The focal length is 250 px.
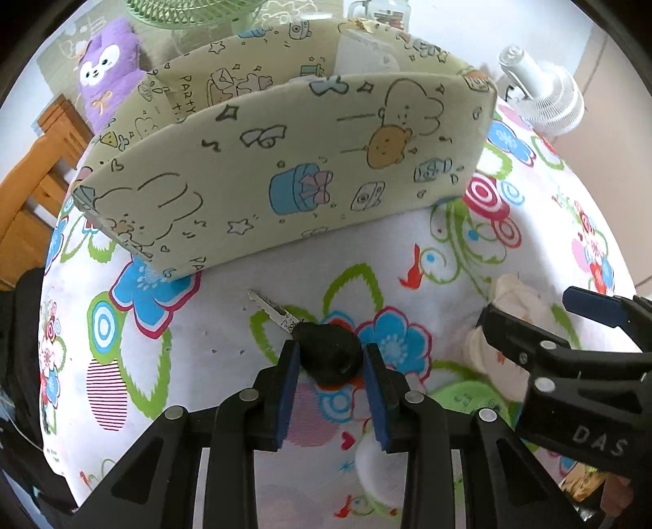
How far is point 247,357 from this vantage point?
0.128 m

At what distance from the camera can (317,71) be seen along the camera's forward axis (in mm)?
158

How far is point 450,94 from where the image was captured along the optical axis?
0.069m

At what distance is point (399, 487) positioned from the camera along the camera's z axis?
80 millimetres

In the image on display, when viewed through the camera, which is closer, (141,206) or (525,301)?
(141,206)

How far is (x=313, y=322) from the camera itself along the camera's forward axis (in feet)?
0.438

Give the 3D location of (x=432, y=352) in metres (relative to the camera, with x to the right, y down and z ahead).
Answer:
(0.058, 0.038, 0.126)

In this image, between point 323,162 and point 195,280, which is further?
point 195,280

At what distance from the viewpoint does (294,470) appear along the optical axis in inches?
4.17

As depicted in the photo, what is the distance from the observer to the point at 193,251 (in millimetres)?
118

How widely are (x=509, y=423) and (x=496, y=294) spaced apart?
8.3 cm

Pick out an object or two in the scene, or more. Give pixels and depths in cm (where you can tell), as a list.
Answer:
- cream fabric storage box (253, 174): 8.6 cm
- purple plush (108, 68)
- key (326, 358): 12.0 cm

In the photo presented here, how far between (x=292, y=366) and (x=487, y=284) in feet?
0.424

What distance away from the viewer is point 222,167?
0.078 m

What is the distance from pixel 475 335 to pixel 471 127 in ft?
0.362

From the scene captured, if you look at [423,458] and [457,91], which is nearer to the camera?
[423,458]

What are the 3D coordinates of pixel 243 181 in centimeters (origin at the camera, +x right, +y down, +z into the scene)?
(-3.3, -4.0, 8.8)

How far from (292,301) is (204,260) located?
0.186 feet
